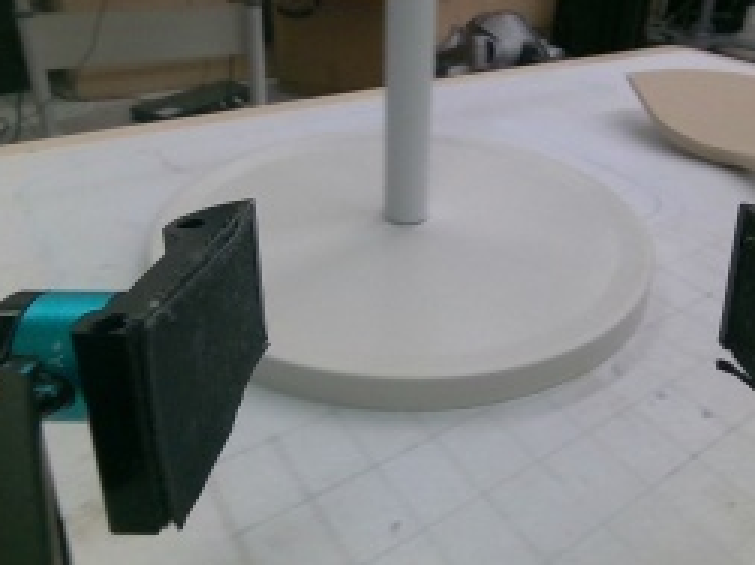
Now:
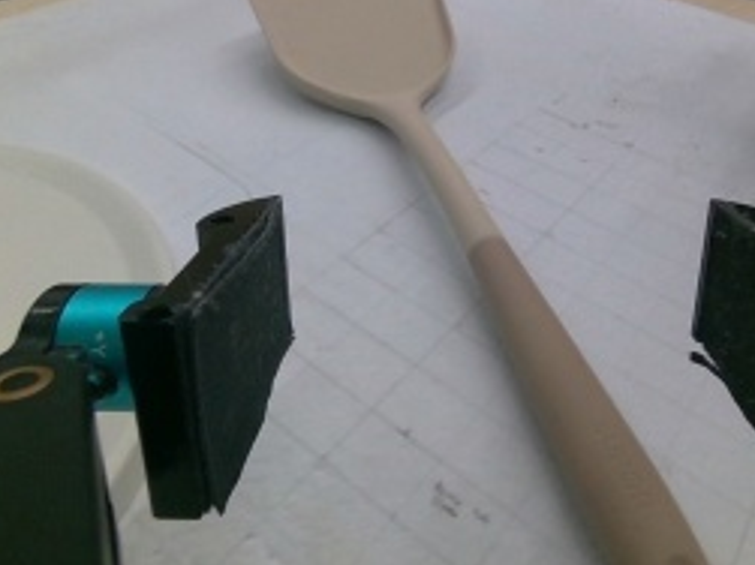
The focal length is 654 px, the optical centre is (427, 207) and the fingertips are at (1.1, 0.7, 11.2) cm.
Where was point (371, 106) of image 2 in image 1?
[733, 154]
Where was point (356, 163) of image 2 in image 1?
[723, 188]
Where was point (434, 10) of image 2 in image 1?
out of view
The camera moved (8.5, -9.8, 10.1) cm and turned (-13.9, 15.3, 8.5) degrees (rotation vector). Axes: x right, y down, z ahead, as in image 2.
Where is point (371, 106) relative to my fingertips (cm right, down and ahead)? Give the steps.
In image 1: (733, 154)
Lens distortion: small
Without the rotation = (733, 154) rotated by (13.9, -15.3, -8.5) degrees = (528, -33)
Disparity in x = 528 - 371 = 157 px
Pixels from centre = 528 - 427 = 101 px
Depth = (focal length * move right - pixels from centre * move ahead) / disparity = (654 * 8.5 - 101 * 10.1) / 157 = (5559 - 1020.1) / 157 = 4538.9 / 157 = 28.9 cm
Right of the camera = (x - centre x) * depth / focal length = (371 - 427) * 28.9 / 654 = -2.5 cm
Down from the camera = (y - centre y) * depth / focal length = (106 - 207) * 28.9 / 654 = -4.5 cm
Offset = (right, down, depth) - fingertips = (-2.5, -4.5, 28.9) - (1.1, 0.7, 11.2) = (-3.6, -5.2, 17.7) cm
Between the fingers? no
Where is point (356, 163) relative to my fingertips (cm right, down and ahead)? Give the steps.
In image 1: (723, 188)
Lens distortion: small
Without the rotation = (723, 188) rotated by (13.9, -15.3, -8.5) degrees = (522, 2)
Disparity in x = 522 - 356 = 166 px
Pixels from centre = 522 - 427 = 95 px
Depth = (focal length * move right - pixels from centre * move ahead) / disparity = (654 * 8.5 - 95 * 10.1) / 166 = (5559 - 959.5) / 166 = 4599.5 / 166 = 27.7 cm
Right of the camera = (x - centre x) * depth / focal length = (356 - 427) * 27.7 / 654 = -3.0 cm
Down from the camera = (y - centre y) * depth / focal length = (163 - 207) * 27.7 / 654 = -1.9 cm
Offset = (right, down, depth) - fingertips = (-3.0, -1.9, 27.7) - (1.1, 0.7, 11.2) = (-4.1, -2.6, 16.5) cm
Between the fingers? no
